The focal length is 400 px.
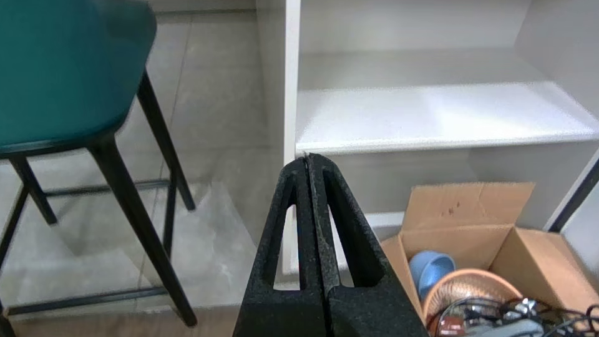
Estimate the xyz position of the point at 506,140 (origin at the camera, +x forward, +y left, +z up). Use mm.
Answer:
(720, -358, 47)

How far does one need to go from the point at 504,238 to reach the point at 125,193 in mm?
774

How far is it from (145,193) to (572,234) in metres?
1.11

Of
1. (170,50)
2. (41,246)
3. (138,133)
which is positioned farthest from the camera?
(170,50)

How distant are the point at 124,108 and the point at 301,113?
1.004 ft

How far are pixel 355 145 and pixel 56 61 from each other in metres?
0.45

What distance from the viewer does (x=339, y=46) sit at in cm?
93.1

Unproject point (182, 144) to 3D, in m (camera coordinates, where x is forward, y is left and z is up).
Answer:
(1.421, 0.417, 0.084)

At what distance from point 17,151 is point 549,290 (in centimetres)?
92.1

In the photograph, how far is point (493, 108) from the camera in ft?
2.54

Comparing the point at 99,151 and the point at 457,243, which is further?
the point at 457,243

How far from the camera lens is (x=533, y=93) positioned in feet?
2.69

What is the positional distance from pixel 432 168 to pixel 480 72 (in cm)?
35.0

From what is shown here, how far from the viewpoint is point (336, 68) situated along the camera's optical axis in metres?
0.88

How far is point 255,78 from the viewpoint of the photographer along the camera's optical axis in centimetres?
177.2

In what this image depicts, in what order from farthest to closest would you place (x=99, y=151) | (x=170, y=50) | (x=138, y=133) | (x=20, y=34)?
(x=170, y=50), (x=138, y=133), (x=99, y=151), (x=20, y=34)

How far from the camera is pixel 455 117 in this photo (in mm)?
753

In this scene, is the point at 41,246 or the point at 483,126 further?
the point at 41,246

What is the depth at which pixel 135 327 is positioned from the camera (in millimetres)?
906

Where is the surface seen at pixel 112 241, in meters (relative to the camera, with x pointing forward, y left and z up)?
(1.087, 0.522, -0.205)

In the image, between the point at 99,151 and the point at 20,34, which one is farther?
the point at 99,151

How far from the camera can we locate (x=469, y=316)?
80.4 centimetres

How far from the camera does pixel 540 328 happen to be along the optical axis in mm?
672
